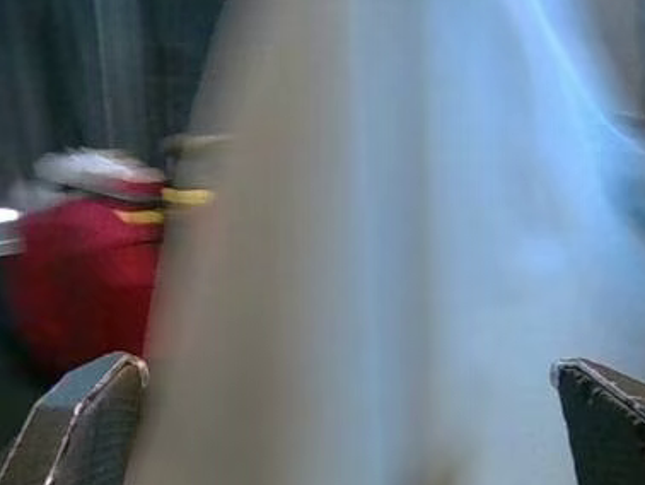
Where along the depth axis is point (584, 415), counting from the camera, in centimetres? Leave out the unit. 10.0
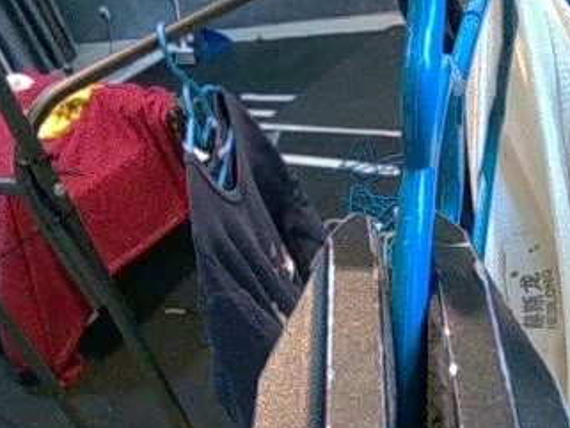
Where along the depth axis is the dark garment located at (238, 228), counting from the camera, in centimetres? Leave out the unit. 83.7
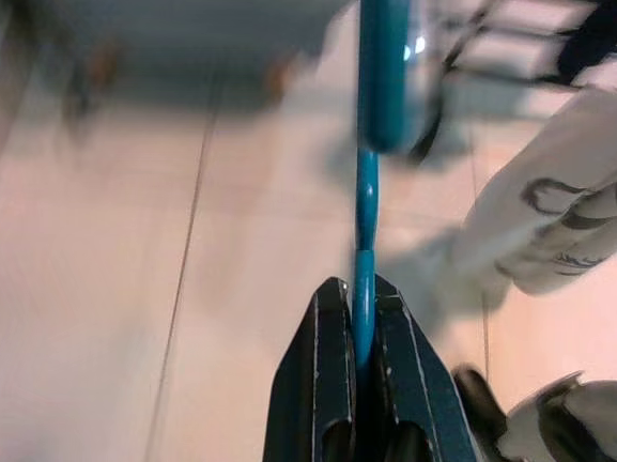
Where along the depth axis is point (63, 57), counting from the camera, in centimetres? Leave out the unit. 84.7
